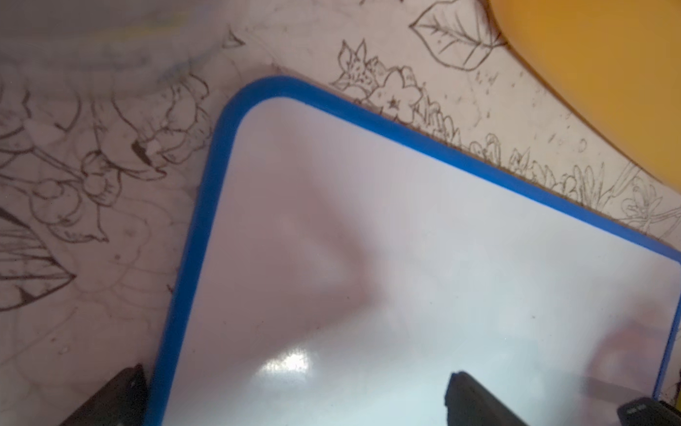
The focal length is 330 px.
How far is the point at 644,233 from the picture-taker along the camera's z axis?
0.654 ft

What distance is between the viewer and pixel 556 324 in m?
0.172

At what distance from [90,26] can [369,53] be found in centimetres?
7.8

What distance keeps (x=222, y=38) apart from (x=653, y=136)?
0.195 metres

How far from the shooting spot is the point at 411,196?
0.399ft

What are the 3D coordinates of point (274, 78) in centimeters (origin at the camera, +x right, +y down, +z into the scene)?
(-2.0, -3.7, 9.2)

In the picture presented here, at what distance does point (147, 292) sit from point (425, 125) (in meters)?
0.102

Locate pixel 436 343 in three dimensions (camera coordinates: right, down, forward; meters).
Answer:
(0.036, 0.048, 0.137)

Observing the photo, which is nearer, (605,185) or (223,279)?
(223,279)

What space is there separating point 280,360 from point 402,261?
0.174 ft

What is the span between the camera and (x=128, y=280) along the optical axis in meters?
0.081

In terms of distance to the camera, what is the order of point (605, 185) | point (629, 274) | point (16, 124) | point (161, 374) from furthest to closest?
1. point (629, 274)
2. point (605, 185)
3. point (161, 374)
4. point (16, 124)

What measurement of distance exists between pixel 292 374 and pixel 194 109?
0.083m

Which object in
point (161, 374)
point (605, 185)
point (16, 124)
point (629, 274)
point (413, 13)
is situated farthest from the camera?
point (629, 274)

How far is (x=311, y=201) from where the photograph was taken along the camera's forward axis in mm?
103

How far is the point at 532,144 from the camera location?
14.8 centimetres

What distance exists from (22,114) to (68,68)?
14mm

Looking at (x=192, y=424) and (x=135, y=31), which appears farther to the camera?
(x=192, y=424)

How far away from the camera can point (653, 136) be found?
171 millimetres

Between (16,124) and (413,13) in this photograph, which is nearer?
(16,124)

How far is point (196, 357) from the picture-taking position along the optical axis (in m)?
0.092

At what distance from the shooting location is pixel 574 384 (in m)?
0.186

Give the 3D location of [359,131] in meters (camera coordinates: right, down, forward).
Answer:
(0.005, -0.025, 0.108)
